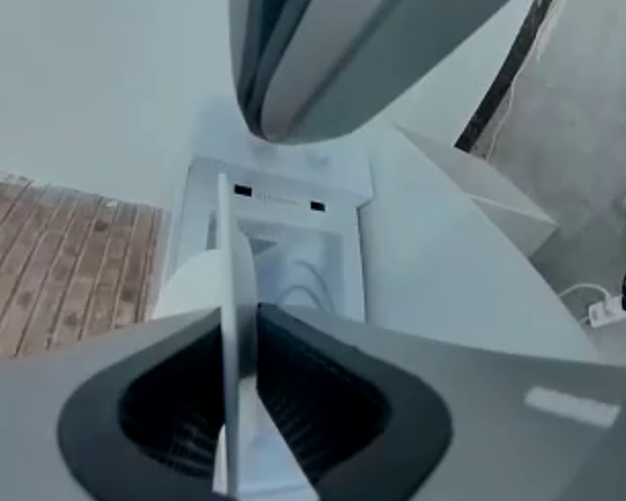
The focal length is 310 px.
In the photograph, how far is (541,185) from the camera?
0.874 meters

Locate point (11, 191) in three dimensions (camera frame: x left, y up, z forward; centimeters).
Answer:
(84.5, 11.4, 61.6)

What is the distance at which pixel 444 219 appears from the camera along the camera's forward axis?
1.113ft

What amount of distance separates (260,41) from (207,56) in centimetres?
71.7

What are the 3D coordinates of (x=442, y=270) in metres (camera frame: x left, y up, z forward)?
(-0.140, -0.025, 0.339)

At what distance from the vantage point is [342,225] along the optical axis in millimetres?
418

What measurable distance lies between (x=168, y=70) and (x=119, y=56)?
0.126m

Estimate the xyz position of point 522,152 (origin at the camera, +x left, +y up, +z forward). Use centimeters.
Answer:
(-70.2, 28.0, 91.8)

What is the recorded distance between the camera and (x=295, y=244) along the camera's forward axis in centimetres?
42.6

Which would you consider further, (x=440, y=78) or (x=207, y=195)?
(x=440, y=78)

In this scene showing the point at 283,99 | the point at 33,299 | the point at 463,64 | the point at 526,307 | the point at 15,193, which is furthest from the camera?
the point at 463,64

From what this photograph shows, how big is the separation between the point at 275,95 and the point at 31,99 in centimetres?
89.9

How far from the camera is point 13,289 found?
502 millimetres

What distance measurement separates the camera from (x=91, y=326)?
57.3 centimetres

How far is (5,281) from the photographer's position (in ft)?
1.632

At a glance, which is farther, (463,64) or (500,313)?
(463,64)

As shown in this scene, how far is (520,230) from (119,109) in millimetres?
1063

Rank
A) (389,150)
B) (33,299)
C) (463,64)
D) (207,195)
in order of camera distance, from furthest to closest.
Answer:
(463,64) > (33,299) > (389,150) > (207,195)

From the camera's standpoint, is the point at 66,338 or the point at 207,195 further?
the point at 66,338

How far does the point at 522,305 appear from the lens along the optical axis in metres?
0.264

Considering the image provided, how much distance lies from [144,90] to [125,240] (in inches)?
16.17

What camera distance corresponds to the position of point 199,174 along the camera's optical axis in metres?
0.313

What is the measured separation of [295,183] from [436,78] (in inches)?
29.10
